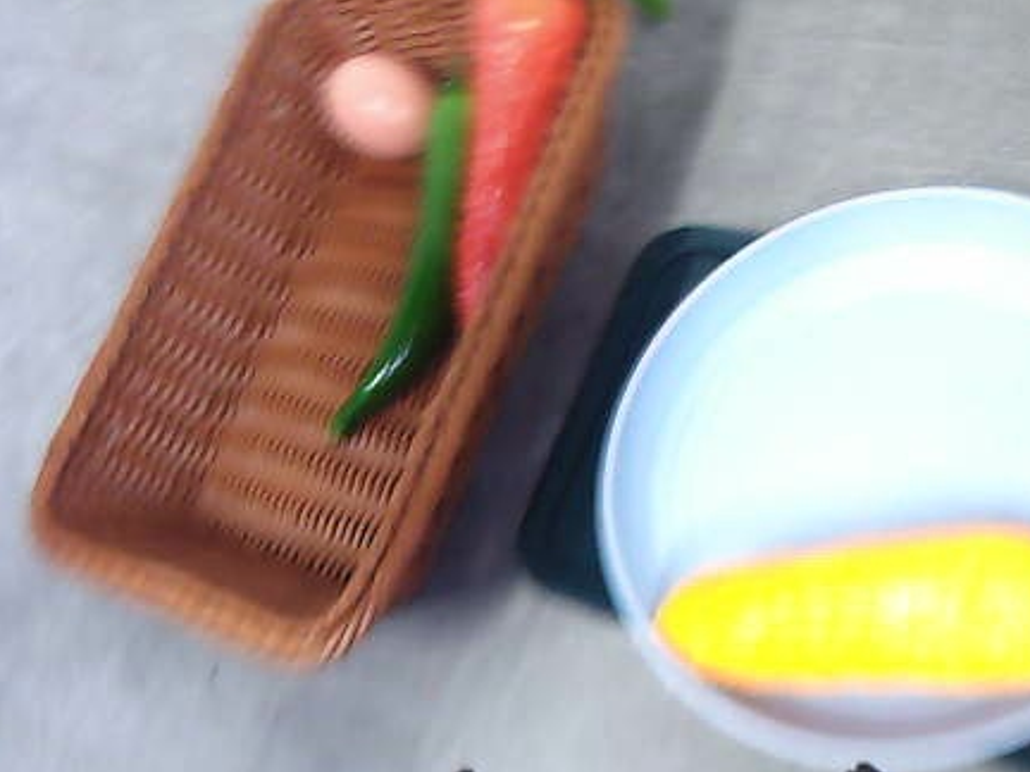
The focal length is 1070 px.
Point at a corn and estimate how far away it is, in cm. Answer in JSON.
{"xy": [880, 611], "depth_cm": 31.6}
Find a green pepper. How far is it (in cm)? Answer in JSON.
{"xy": [416, 299], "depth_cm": 44.4}
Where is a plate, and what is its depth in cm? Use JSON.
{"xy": [928, 360], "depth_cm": 37.9}
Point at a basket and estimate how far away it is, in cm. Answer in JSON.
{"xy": [239, 360], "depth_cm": 50.4}
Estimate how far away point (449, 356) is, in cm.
45.0
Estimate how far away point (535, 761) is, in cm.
40.0
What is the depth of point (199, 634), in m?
0.48
